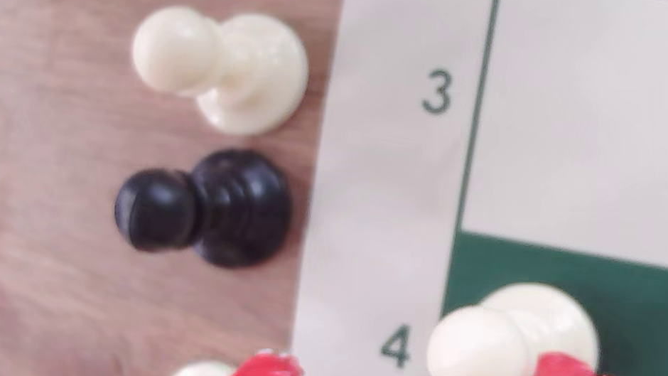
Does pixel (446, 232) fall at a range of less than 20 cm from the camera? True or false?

True.

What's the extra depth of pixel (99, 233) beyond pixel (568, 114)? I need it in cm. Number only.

3.0

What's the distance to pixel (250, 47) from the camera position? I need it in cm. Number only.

12.8

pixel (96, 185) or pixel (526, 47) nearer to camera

pixel (526, 47)

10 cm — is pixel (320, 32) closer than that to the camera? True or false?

False.

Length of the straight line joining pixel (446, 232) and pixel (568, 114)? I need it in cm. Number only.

2.5

